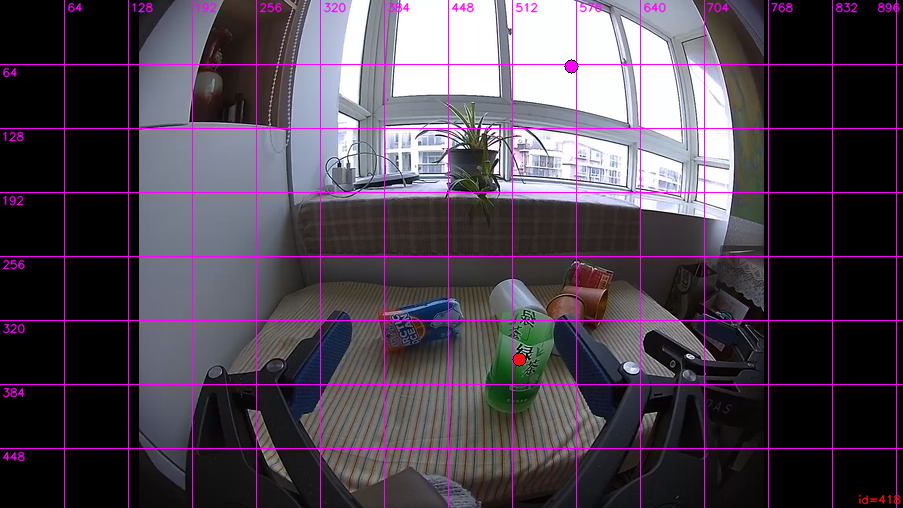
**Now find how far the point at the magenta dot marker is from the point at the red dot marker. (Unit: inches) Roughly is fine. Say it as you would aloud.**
sixty-five inches

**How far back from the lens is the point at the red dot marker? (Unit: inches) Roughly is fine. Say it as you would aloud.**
eight inches

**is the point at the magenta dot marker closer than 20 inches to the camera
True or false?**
false

